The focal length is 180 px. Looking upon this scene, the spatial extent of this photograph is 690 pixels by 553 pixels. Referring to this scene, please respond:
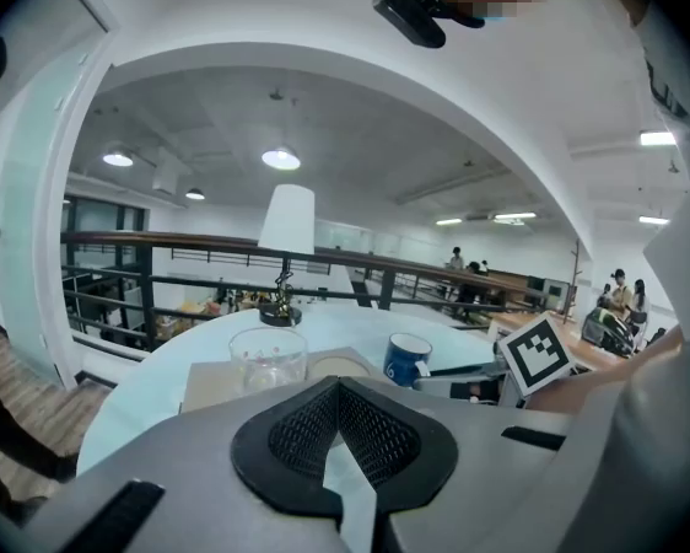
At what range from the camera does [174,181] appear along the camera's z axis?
290.7cm

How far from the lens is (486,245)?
527.1cm

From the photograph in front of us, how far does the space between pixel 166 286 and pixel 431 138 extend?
285.68 inches

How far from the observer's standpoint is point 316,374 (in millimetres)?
217

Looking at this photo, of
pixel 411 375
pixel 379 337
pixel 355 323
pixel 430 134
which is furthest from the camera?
pixel 430 134

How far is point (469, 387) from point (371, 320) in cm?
49.7

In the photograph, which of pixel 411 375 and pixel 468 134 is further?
pixel 468 134

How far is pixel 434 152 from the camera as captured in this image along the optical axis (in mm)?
3433

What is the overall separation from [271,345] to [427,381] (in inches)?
8.12

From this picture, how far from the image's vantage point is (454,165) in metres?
3.645

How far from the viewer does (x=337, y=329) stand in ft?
1.728

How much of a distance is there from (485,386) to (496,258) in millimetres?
6666

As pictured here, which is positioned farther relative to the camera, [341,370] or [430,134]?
[430,134]

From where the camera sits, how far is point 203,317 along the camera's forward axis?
0.844 m

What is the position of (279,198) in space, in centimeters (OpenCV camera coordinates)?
(-16.4, -19.9, 43.9)

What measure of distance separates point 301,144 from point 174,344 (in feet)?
14.960

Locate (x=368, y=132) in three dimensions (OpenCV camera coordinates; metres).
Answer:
(0.489, -2.803, 3.145)

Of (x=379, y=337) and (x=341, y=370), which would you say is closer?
(x=341, y=370)

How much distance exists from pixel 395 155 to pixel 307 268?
4.139 metres

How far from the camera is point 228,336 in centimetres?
36.9

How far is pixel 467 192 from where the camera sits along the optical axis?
175.15 inches

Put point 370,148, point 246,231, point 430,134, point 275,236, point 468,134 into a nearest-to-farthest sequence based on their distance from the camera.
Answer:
point 275,236
point 468,134
point 430,134
point 370,148
point 246,231

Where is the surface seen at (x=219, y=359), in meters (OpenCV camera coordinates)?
(-0.232, 0.152, 0.284)
